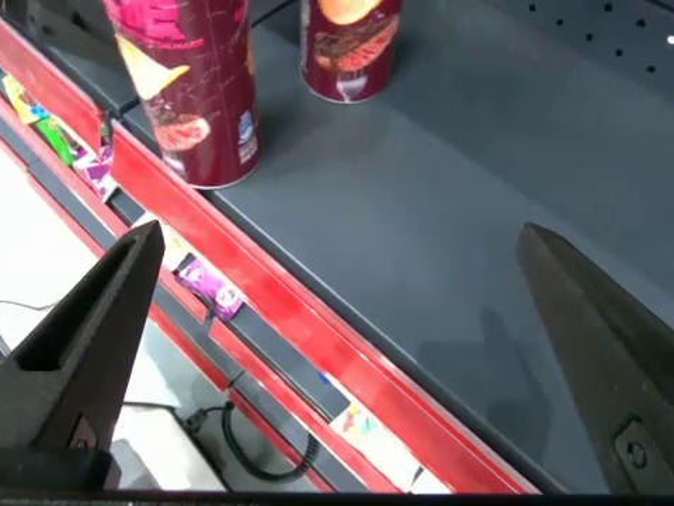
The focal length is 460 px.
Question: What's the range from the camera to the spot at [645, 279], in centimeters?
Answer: 28.0cm

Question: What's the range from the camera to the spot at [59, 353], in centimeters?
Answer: 7.9cm

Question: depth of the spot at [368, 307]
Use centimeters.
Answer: 25.4cm

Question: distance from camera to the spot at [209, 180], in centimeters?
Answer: 26.7cm

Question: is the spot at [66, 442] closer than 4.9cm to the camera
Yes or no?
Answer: No

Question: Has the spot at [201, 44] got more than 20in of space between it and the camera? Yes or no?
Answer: No

